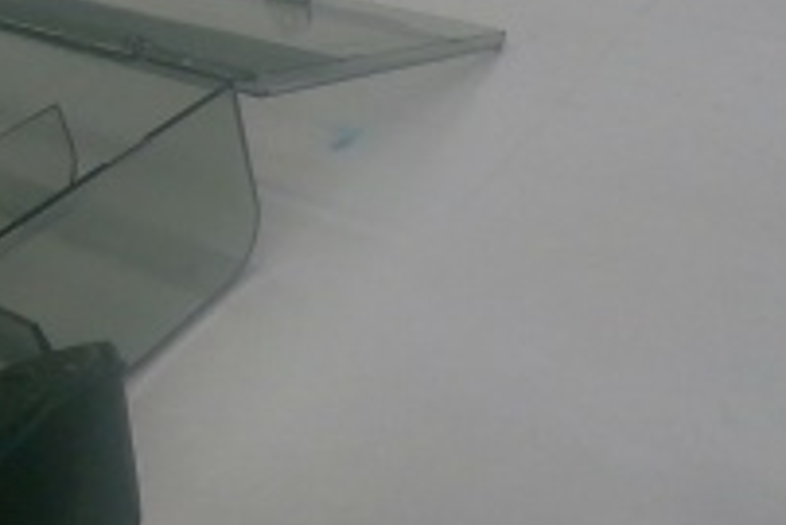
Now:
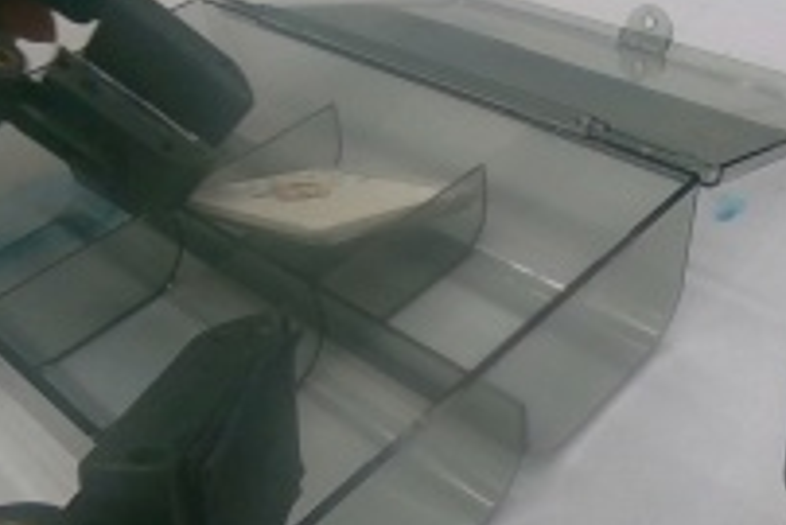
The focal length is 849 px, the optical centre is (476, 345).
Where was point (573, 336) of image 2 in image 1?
[102, 252]
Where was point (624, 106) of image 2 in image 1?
[258, 54]
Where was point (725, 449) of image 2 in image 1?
[302, 359]
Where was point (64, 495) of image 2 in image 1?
out of view
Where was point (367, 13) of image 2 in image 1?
out of view
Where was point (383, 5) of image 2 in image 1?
out of view
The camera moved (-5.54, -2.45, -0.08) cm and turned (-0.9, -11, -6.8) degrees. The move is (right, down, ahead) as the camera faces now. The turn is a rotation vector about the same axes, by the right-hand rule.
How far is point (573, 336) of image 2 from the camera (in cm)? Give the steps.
Same point in image 1: (102, 252)
Lens distortion: small
Without the rotation = (102, 252) rotated by (0.9, 11, 6.8) degrees = (296, 213)
Disparity in x = 296 - 573 = -277 px
Pixels from centre = 296 - 476 = -180 px
Depth = (focal length * move right - pixels from centre * move ahead) / disparity = (849 * (-5.54) - (-180) * (-0.08)) / (-277) = (-4703.46 - 14.4) / (-277) = -4717.86 / (-277) = 17.0 cm
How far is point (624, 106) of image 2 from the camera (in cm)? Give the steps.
Same point in image 1: (258, 54)
Lens distortion: small
Without the rotation = (258, 54) rotated by (0.9, 11, 6.8) degrees = (460, 33)
Disparity in x = 460 - 624 = -164 px
Pixels from centre = 460 - 476 = -16 px
Depth = (focal length * move right - pixels from centre * move ahead) / disparity = (849 * (-5.54) - (-16) * (-0.08)) / (-164) = (-4703.46 - 1.28) / (-164) = -4704.74 / (-164) = 28.7 cm
